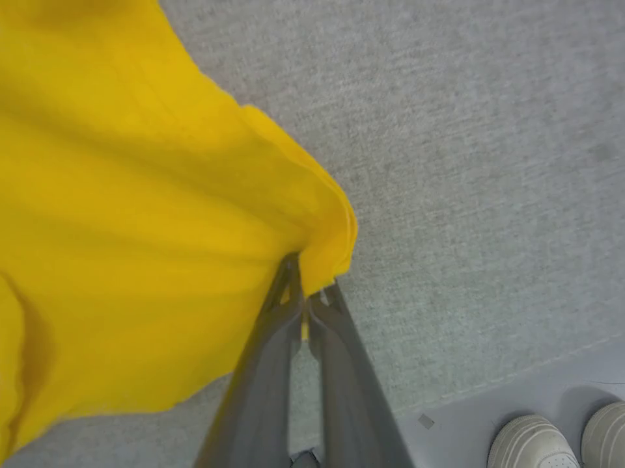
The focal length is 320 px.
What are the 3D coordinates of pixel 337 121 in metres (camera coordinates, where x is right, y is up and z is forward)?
(0.007, 0.031, 0.089)

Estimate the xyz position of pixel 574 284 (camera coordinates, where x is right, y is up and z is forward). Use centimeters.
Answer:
(8.1, -1.6, 10.3)

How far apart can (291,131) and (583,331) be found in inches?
4.39

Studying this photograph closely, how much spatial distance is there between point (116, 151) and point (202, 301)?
4.8cm

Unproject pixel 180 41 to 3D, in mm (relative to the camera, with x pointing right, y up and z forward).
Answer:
(-34, 50, 80)

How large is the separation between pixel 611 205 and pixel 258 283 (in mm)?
109

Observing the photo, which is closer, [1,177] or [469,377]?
[1,177]

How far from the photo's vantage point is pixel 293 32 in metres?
0.08

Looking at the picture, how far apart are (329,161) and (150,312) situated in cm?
6.8

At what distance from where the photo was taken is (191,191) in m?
0.09

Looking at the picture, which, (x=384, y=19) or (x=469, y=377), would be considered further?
(x=469, y=377)

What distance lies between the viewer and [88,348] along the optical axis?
0.09m

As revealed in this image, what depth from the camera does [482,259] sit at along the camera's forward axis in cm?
9.9

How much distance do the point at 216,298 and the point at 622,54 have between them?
140mm

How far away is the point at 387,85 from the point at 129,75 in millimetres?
68

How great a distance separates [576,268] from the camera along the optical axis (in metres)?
0.10

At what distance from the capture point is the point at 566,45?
92 millimetres

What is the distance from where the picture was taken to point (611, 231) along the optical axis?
101 mm

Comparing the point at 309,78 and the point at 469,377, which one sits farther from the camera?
the point at 469,377

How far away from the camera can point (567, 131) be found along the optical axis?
95mm

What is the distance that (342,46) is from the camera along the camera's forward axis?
86 millimetres
